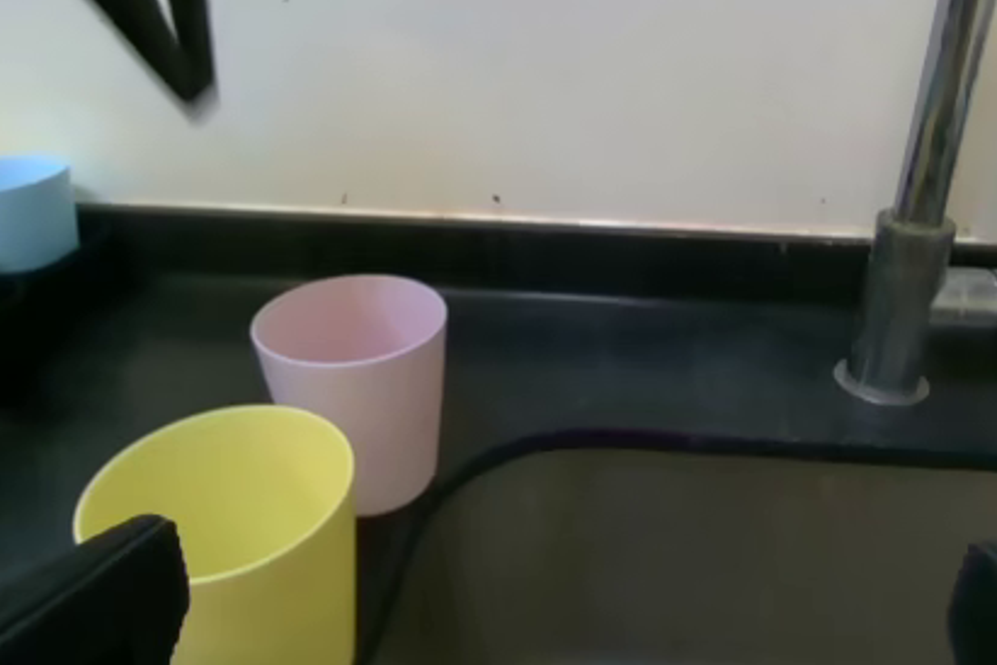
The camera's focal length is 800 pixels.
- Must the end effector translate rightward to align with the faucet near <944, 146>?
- Yes
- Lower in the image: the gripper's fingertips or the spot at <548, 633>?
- The spot at <548, 633>
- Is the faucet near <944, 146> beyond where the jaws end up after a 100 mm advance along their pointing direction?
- Yes
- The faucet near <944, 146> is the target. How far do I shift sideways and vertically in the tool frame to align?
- 161 mm right / 35 mm down
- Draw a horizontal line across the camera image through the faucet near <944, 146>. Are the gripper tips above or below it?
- Below
